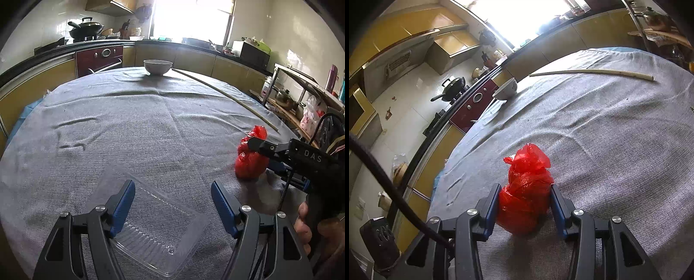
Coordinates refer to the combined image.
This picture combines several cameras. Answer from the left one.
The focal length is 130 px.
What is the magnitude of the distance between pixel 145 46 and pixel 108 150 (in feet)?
4.609

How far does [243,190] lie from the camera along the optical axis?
15.1cm

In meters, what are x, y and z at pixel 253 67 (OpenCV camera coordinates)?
(0.963, -0.959, 1.140)

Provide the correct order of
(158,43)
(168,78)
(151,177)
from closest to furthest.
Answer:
(151,177)
(168,78)
(158,43)

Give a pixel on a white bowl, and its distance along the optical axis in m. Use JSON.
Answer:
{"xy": [158, 67], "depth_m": 0.419}

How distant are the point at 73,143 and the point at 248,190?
26.5cm

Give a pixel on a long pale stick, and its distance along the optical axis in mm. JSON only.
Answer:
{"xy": [226, 95], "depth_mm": 417}

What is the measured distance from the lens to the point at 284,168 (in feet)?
0.471

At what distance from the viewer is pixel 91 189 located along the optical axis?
123 mm

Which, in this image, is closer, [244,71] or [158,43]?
[158,43]

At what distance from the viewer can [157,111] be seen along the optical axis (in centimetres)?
25.7

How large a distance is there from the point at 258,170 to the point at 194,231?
0.111 meters

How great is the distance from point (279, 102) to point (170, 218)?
3.512 ft

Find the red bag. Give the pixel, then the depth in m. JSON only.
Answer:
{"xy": [248, 164], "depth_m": 0.152}

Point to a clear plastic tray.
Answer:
(151, 220)

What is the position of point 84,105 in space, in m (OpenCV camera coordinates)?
(-0.201, -0.098, 0.246)

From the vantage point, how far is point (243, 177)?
0.160 m

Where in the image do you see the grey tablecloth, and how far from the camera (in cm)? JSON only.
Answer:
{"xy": [129, 120], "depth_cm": 22.2}

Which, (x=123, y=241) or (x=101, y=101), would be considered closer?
(x=123, y=241)

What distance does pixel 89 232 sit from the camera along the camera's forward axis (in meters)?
0.049

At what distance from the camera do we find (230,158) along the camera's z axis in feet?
0.628

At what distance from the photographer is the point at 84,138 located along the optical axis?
175 millimetres
